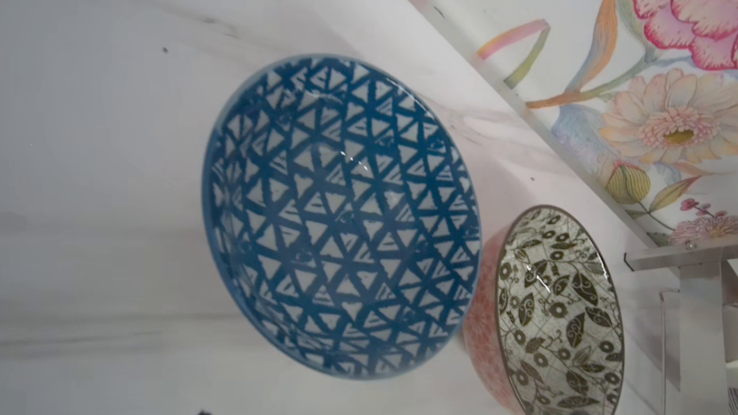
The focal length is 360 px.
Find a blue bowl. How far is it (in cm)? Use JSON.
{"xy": [338, 215], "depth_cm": 17.9}
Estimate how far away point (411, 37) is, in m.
0.26
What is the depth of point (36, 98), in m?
0.13
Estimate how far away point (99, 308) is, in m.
0.13
